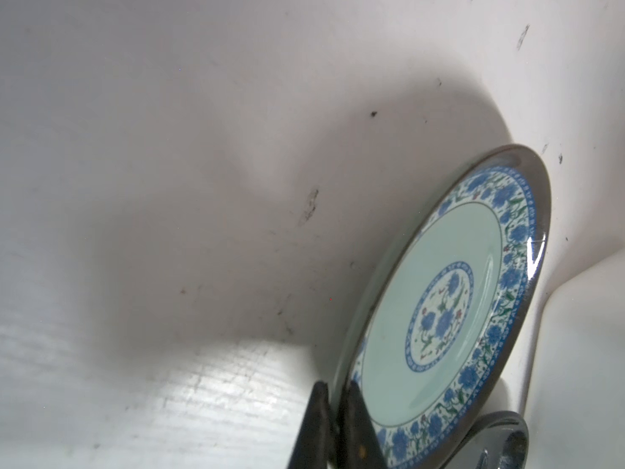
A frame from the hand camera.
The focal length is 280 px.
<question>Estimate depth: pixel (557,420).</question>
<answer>About 0.195 meters.</answer>
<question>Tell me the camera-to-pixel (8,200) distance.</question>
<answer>About 0.065 meters.</answer>
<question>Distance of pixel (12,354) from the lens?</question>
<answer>About 0.072 meters.</answer>
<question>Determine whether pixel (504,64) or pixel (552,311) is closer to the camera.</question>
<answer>Pixel (504,64).</answer>
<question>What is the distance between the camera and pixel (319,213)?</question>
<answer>About 0.098 meters.</answer>
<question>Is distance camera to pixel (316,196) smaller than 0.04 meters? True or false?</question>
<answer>False.</answer>
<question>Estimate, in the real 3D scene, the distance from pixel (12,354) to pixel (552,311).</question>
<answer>About 0.273 meters.</answer>
